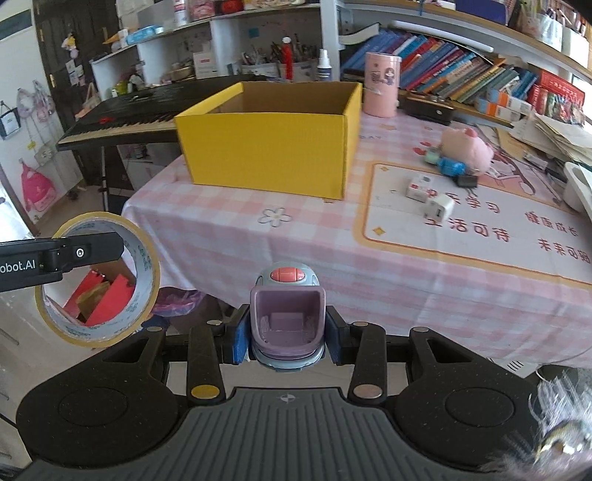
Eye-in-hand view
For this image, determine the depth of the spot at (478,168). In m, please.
0.358 m.
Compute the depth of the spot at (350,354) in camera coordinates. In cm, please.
9.2 cm.
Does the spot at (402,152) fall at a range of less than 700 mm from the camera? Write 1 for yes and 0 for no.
1
